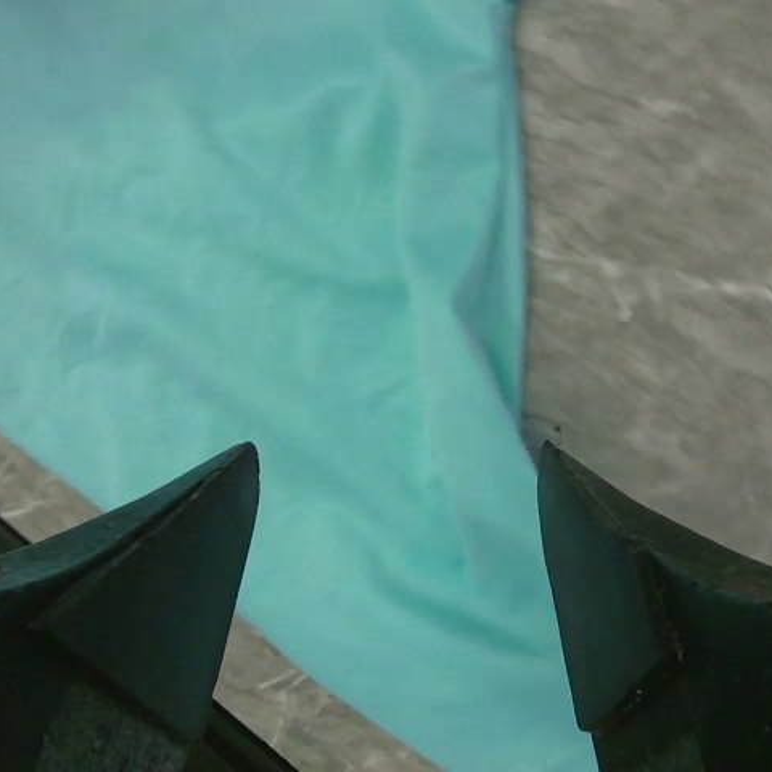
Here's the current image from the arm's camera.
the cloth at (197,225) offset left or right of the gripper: 10 centimetres left
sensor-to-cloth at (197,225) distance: 30 centimetres
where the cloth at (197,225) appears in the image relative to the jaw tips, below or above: above
